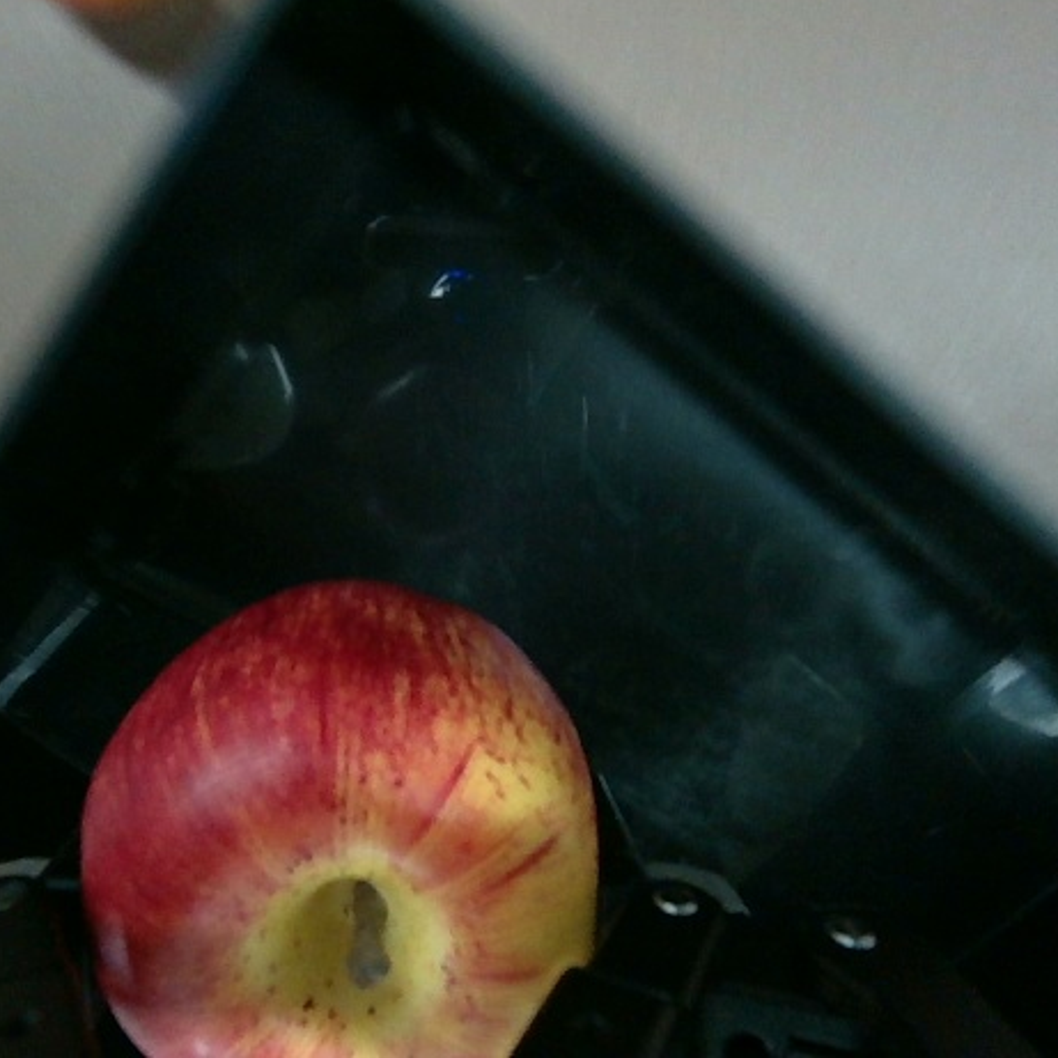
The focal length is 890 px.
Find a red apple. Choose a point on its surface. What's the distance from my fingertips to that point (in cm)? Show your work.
Where the fingertips would meet: pixel (364, 853), depth ~ 16.4 cm
Red apple: pixel (345, 829), depth ~ 10.6 cm
Ahead = object depth - fingertip depth = 10.6 - 16.4 = -5.8 cm
Right of the fingertips ~ 0.1 cm
Down from the fingertips ~ -2.5 cm
Total distance = sqrt(ahead**2 + right**2 + down**2) = sqrt((-5.8)**2 + 0.1**2 + (-2.5)**2) = 6.3 cm
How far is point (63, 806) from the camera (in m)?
0.273
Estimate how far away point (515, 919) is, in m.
0.109
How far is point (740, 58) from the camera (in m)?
0.212
